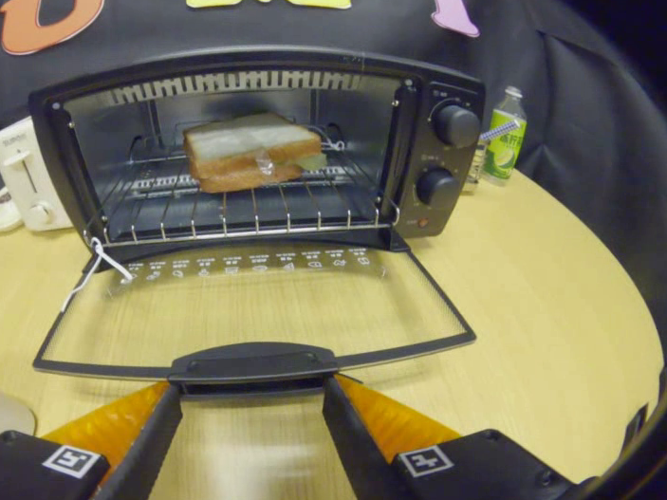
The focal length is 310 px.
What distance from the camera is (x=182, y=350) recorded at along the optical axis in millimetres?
169

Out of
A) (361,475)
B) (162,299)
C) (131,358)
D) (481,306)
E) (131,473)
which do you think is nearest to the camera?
(131,473)

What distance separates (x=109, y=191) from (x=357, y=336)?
9.67 inches

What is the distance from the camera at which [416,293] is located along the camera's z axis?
243 millimetres

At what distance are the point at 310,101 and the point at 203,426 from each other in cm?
41.3

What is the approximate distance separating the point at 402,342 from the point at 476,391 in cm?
7.0

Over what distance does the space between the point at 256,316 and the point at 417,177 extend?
173 millimetres

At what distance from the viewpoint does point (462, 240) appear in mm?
318

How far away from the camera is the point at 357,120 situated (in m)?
0.28

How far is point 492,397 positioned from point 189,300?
0.24 metres

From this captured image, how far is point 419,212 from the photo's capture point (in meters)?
0.26

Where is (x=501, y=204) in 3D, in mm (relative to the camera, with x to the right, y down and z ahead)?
(260, -81, 418)

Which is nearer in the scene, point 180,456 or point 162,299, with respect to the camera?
point 180,456

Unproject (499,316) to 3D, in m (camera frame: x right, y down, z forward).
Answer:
(0.148, 0.060, 0.236)

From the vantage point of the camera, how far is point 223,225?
0.24 meters

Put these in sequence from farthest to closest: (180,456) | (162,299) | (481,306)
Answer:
(481,306) → (162,299) → (180,456)

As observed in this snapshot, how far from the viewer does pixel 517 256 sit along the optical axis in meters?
0.31

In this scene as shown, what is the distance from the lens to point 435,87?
185 millimetres

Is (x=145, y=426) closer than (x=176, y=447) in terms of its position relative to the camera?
Yes

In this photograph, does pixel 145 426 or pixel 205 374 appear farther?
pixel 205 374

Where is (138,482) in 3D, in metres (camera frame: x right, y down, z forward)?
(-0.054, 0.083, 0.054)

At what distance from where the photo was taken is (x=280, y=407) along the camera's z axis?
0.15 metres

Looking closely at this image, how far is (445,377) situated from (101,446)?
0.647ft
